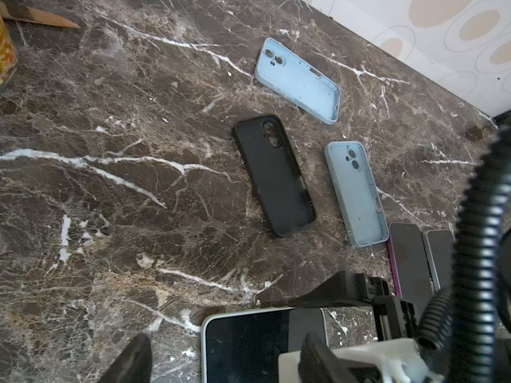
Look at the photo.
<question>Report the horizontal and vertical correction that brings the gripper in line with the light blue case at pixel column 285, row 73.</question>
<answer>right 3.8 inches / up 3.7 inches</answer>
<question>How much should the claw move across and up or down to aim at the knife?</question>
<answer>left 8.2 inches / up 5.6 inches</answer>
<question>Robot, how far forward along the tool axis is the light blue case at pixel column 285, row 73 from your fingertips?</question>
<answer>14.2 inches</answer>
<question>you're the gripper. is the black case at pixel column 270, row 163 less than 20 inches from your fingertips? Answer yes or no.</question>
<answer>yes</answer>
<question>Along the approach axis only, how far from the fingertips to the knife?</question>
<answer>9.8 inches</answer>
